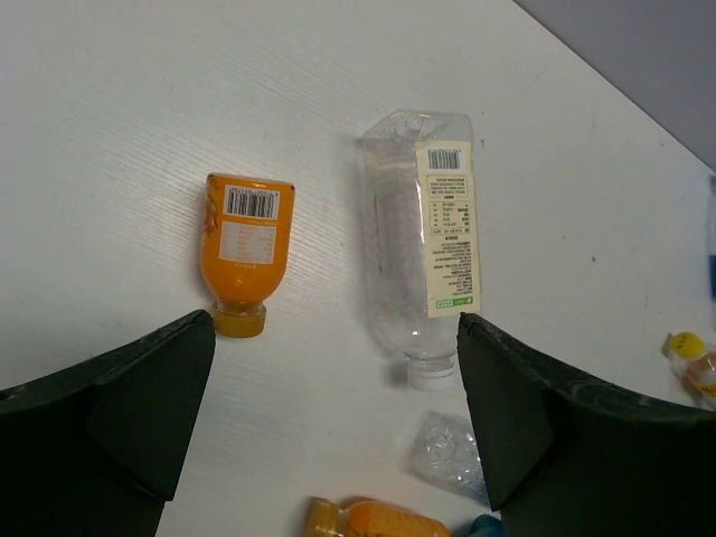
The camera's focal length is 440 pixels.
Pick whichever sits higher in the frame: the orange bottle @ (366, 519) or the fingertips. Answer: The fingertips
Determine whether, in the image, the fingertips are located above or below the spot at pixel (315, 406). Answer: Above
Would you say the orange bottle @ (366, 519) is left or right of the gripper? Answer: Right
